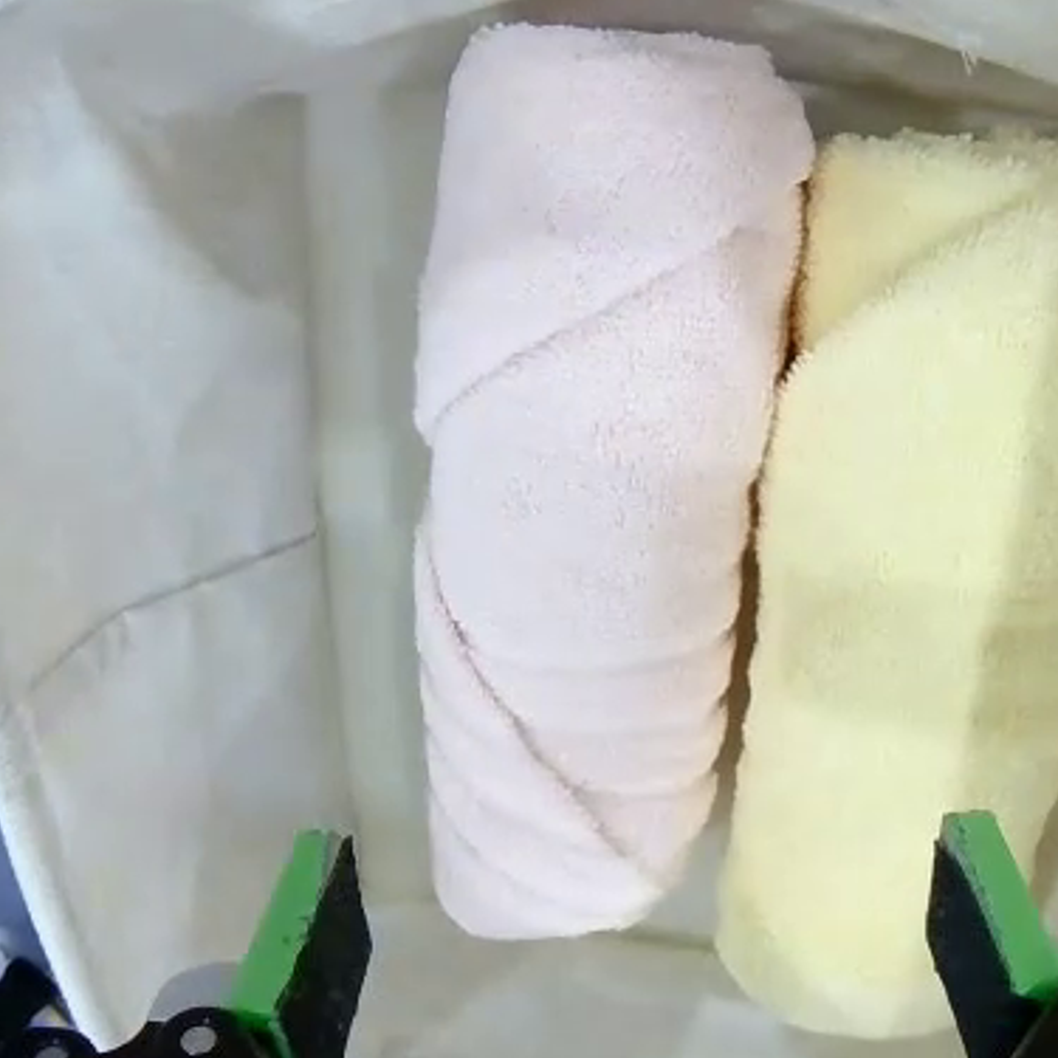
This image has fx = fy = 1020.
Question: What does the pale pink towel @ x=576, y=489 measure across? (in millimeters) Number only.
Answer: 65

